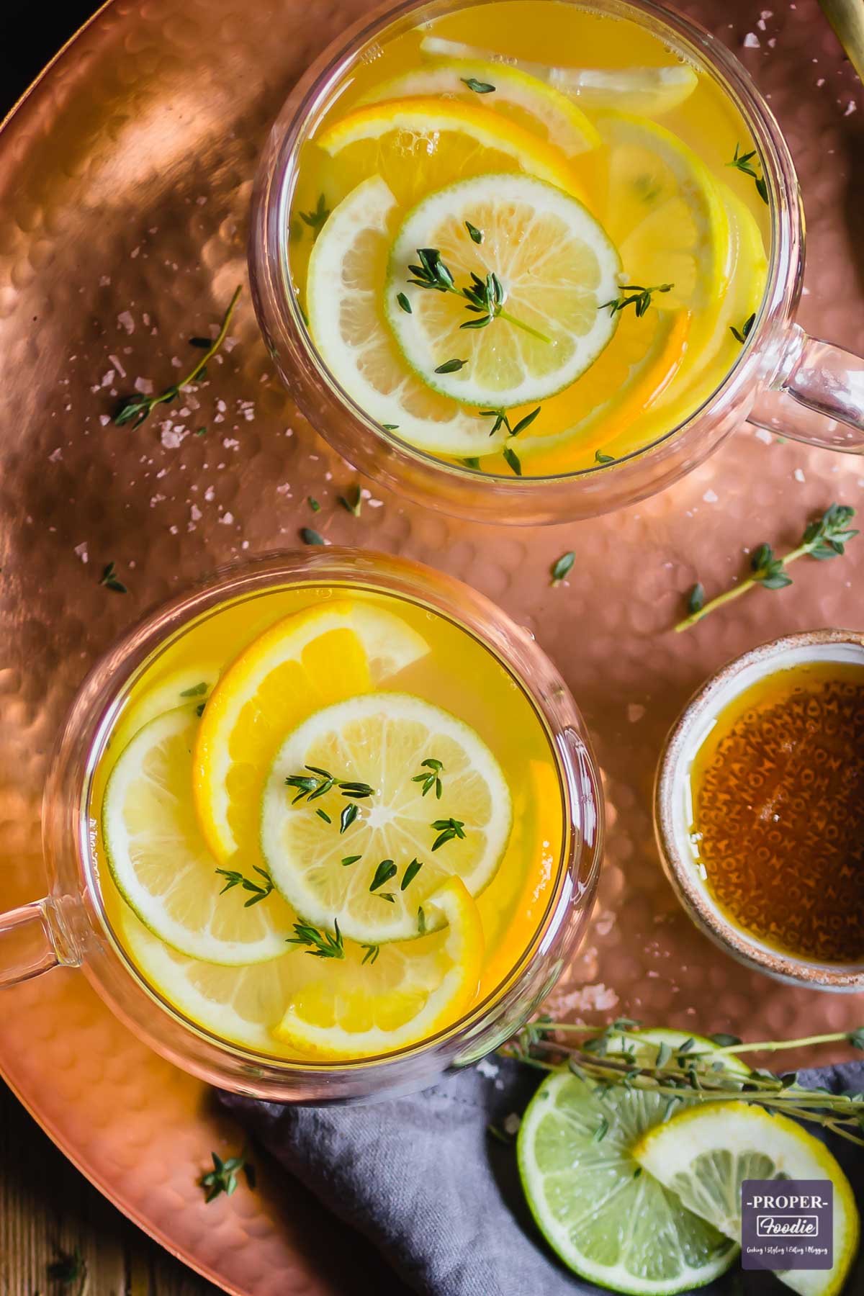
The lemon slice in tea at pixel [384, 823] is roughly 44 mm across.
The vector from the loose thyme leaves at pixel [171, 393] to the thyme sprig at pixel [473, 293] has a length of 73 mm.
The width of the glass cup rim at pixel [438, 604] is 95 mm.
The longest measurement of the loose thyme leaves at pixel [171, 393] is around 36 mm.
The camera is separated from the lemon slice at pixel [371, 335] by 285 mm.
